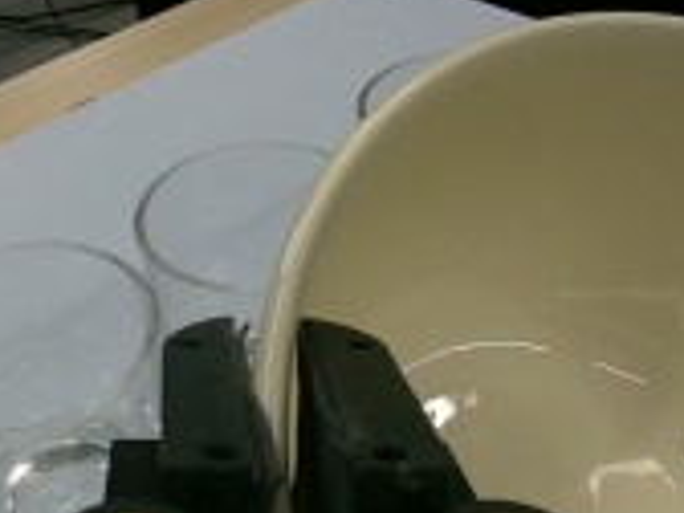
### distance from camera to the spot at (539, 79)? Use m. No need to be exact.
0.11 meters.

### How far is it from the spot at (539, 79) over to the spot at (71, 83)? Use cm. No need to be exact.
48 centimeters.

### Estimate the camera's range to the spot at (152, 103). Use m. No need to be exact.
0.48 meters.

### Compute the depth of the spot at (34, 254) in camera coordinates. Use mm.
249 millimeters.

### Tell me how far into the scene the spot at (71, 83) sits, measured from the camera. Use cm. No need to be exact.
54 centimeters.

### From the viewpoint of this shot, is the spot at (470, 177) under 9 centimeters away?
No.

